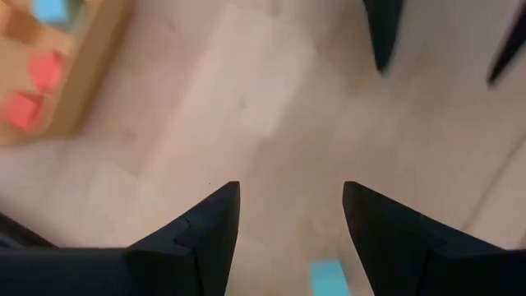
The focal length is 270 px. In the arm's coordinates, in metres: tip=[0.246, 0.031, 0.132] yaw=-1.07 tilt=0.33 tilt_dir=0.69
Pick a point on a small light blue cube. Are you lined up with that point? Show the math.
Small light blue cube: at (327, 276)
Where the gripper would land: (286, 167)
Error right in the picture: about 0.035 m
Error up in the picture: about -0.090 m
Picture right, in the arm's axes = (cos(yaw), sin(yaw)) = (cos(-1.07), sin(-1.07)) = (0.480, -0.877)
Picture up, in the arm's axes = (-sin(yaw), cos(yaw)) = (0.877, 0.480)
Move = error right * picture right + error up * picture up = 0.035 * (0.480, -0.877) + (-0.090) * (0.877, 0.480) = (-0.062, -0.074) m
Goal = tip + move = (0.246, 0.031) + (-0.062, -0.074) = (0.184, -0.043) m
Length of the move = sqrt((-0.062)^2 + (-0.074)^2) = 0.097 m
Lined up (within 0.02 m)? 0.097 >= 0.02, so no
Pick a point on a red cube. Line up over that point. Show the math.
Red cube: at (22, 108)
Where the gripper would land: (286, 167)
Error right in the picture: about -0.239 m
Error up in the picture: about 0.055 m
Picture right, in the arm's axes = (cos(yaw), sin(yaw)) = (cos(-1.07), sin(-1.07)) = (0.480, -0.877)
Picture up, in the arm's axes = (-sin(yaw), cos(yaw)) = (0.877, 0.480)
Move = error right * picture right + error up * picture up = -0.239 * (0.480, -0.877) + 0.055 * (0.877, 0.480) = (-0.066, 0.236) m
Goal = tip + move = (0.246, 0.031) + (-0.066, 0.236) = (0.180, 0.267) m
Length of the move = sqrt((-0.066)^2 + 0.236^2) = 0.245 m
Lined up before the move (within 0.02 m)? 0.245 >= 0.02, so no
